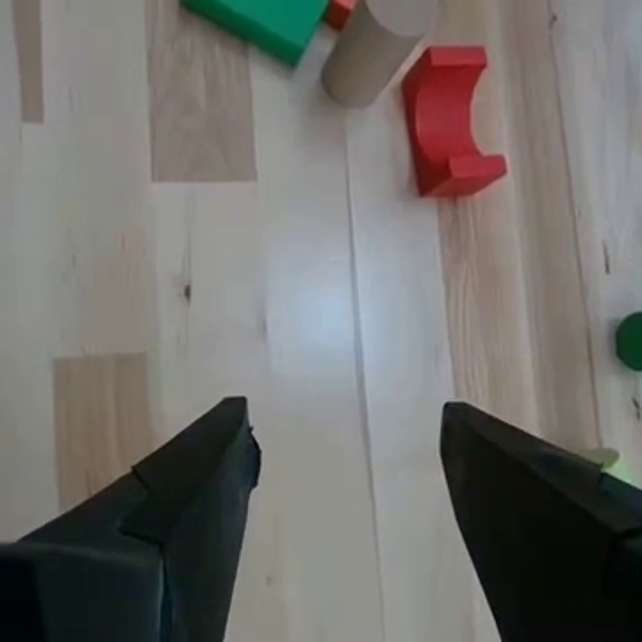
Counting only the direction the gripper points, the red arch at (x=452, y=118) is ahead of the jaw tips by 20 cm.
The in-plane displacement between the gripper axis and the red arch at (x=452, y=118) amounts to 6 cm to the right and 5 cm up.
